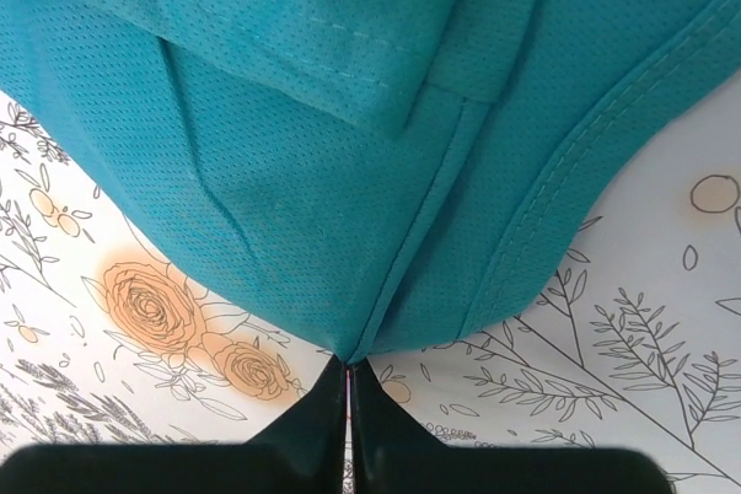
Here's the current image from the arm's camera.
From the fingertips, the distance to the teal cloth @ (375, 172) comes to 6.7 cm.
